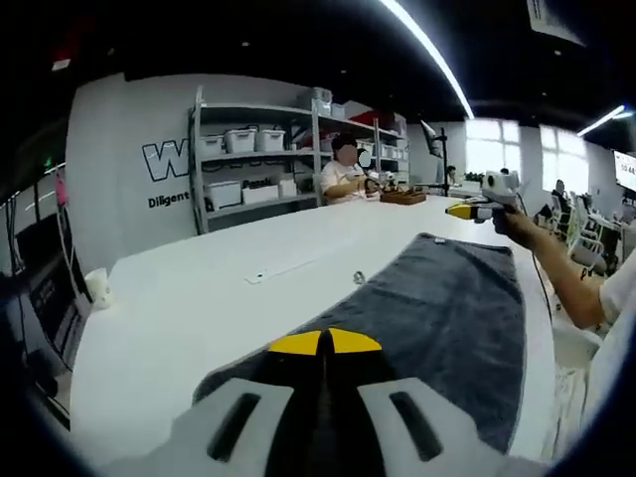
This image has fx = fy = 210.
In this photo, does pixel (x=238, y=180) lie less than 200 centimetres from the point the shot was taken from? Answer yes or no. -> No.
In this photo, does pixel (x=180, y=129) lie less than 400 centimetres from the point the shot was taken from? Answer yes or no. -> Yes.
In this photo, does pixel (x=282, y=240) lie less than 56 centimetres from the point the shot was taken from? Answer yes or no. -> No.
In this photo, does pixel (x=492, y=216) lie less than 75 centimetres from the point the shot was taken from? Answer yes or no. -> Yes.
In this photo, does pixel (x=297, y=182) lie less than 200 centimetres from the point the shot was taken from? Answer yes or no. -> No.
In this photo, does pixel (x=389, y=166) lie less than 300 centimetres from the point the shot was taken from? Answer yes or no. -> No.
